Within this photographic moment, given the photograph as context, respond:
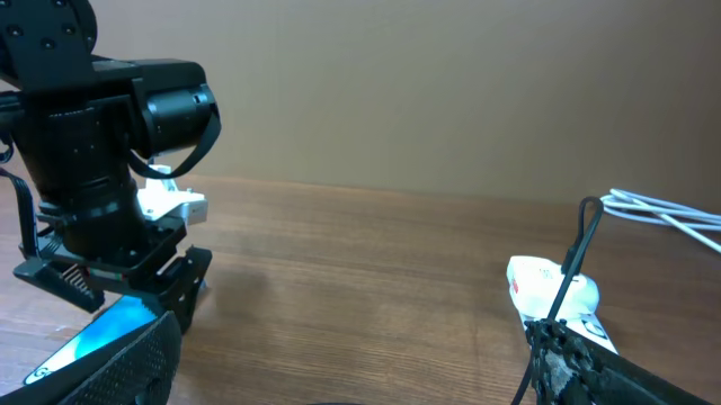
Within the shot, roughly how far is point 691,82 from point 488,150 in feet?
0.947

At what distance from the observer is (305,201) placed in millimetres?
588

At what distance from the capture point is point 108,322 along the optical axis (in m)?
0.329

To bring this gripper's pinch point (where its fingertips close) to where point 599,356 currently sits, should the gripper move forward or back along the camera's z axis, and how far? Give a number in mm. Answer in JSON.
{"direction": "back", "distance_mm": 23}

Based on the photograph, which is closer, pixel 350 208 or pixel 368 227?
pixel 368 227

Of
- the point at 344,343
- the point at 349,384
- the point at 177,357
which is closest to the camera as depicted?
the point at 177,357

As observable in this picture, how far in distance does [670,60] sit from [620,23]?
9.3cm

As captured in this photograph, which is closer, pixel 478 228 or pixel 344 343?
pixel 344 343

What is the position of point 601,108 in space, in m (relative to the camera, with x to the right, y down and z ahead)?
(0.370, -0.141, 0.549)

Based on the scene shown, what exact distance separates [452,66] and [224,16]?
1.171ft

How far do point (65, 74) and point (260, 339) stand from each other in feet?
0.809

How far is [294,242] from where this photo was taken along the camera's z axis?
1.569ft

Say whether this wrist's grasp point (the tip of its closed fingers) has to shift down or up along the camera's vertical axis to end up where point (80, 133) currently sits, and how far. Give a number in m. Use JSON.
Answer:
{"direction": "up", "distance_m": 0.078}

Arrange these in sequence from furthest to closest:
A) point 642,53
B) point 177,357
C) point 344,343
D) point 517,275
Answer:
point 642,53 > point 517,275 > point 344,343 > point 177,357

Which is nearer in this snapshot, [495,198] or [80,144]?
[80,144]

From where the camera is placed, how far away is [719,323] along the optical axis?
0.371m

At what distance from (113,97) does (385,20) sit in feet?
1.330

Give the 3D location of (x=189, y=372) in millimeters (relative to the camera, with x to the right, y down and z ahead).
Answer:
(-136, 140, 295)

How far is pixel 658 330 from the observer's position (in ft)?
1.173

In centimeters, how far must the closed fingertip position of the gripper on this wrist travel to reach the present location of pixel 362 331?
26.4

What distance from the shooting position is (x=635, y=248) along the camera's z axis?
494mm

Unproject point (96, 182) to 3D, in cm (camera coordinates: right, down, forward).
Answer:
(-17.6, -1.3, 24.5)

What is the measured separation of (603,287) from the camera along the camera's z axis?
41.6 cm

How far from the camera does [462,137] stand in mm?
594

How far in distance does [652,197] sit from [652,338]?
1.153 feet

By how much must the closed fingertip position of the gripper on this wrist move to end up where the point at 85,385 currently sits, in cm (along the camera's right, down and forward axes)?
(-4.7, -0.3, -3.2)

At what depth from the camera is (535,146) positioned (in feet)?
1.922
